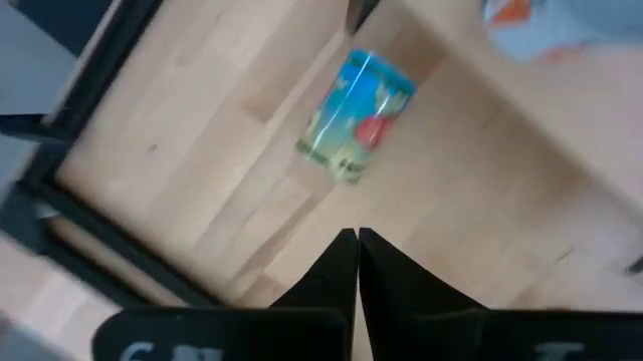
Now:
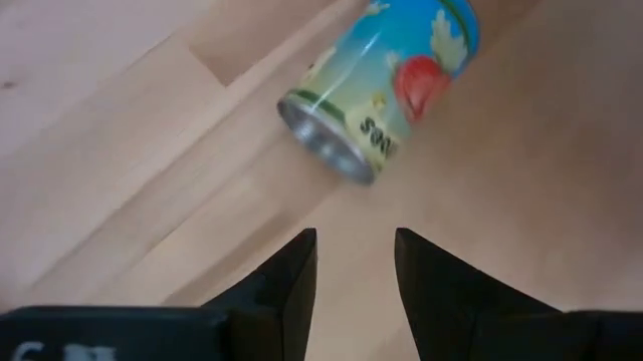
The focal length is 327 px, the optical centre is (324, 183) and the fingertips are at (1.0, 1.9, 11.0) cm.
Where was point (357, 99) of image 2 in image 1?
[334, 150]
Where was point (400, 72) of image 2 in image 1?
[358, 128]
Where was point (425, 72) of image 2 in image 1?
[373, 123]
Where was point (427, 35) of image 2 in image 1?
[372, 103]
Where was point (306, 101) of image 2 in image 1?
[305, 152]
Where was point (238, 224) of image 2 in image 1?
[288, 205]
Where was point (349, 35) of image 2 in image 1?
[325, 104]
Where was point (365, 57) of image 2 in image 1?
[335, 123]
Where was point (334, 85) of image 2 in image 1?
[318, 143]
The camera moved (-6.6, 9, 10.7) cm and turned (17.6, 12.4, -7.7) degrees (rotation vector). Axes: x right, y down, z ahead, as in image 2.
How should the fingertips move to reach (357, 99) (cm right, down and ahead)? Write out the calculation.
Same point in image 1: (334, 150)
Lens distortion: small
With the camera's turn undone = (334, 150) rotated by (-17.6, -12.4, 7.7) degrees = (259, 249)
Parallax in y = 249 - 99 = 150 px
Pixels from centre = 249 - 183 = 66 px
Depth = (focal length * move down - pixels from centre * move ahead) / parallax = (327 * 9 - 66 * 10.7) / 150 = (2943 - 706.2) / 150 = 2236.8 / 150 = 14.9 cm
Right of the camera = (x - centre x) * depth / focal length = (357 - 324) * 14.9 / 327 = 1.5 cm
Down from the camera = (y - centre y) * depth / focal length = (99 - 183) * 14.9 / 327 = -3.8 cm
From the fingertips = (right, down, depth) - fingertips = (1.5, -3.8, 14.9) - (1.0, 1.9, 11.0) = (0.5, -5.7, 3.9) cm
Between the fingers? no
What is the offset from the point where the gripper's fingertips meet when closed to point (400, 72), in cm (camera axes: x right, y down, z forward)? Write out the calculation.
Same point in image 1: (358, 128)
Lens distortion: small
With the camera's turn undone = (358, 128) rotated by (-17.6, -12.4, 7.7) degrees = (287, 230)
Parallax in y = 230 - 72 = 158 px
Pixels from centre = 230 - 183 = 47 px
Depth = (focal length * move down - pixels from centre * move ahead) / parallax = (327 * 9 - 47 * 10.7) / 158 = (2943 - 502.9) / 158 = 2440.1 / 158 = 15.4 cm
Right of the camera = (x - centre x) * depth / focal length = (400 - 324) * 15.4 / 327 = 3.6 cm
Down from the camera = (y - centre y) * depth / focal length = (72 - 183) * 15.4 / 327 = -5.2 cm
From the fingertips = (right, down, depth) - fingertips = (3.6, -5.2, 15.4) - (1.0, 1.9, 11.0) = (2.6, -7.1, 4.4) cm
Between the fingers? no
